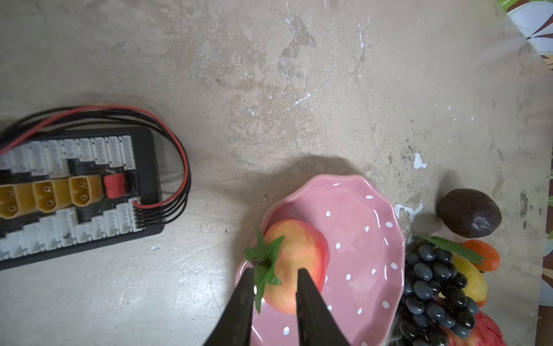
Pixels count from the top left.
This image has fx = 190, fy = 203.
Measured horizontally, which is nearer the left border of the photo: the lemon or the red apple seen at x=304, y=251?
the red apple

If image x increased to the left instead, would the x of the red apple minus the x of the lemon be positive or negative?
positive

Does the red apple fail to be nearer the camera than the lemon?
no

